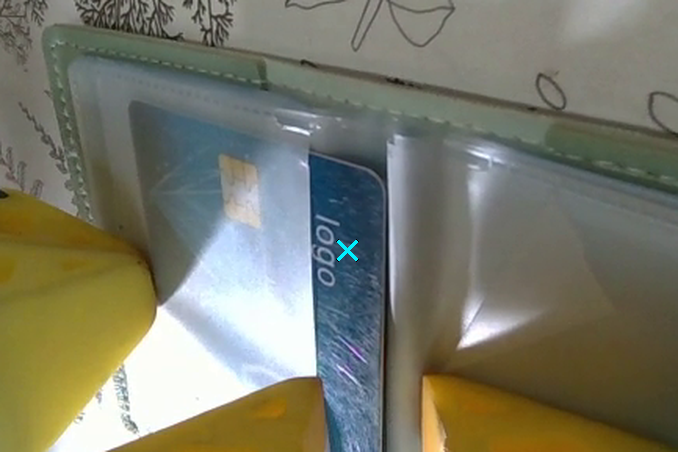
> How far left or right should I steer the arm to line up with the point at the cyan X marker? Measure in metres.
left 0.004 m
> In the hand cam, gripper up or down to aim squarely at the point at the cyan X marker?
up
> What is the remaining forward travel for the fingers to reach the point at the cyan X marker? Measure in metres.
about 0.006 m
